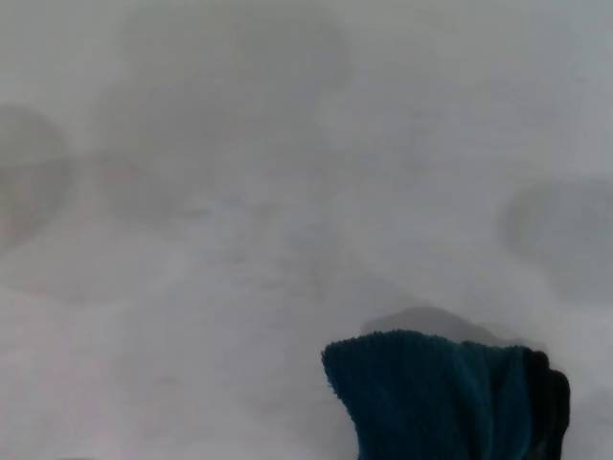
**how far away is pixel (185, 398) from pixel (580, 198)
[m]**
0.184 metres

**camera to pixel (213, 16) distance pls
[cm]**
28.1 centimetres

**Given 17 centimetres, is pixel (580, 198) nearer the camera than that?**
no

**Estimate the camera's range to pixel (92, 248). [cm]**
26.6 centimetres

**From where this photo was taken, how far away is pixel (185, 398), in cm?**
24.9 centimetres

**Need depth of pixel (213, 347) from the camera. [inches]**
9.9 inches

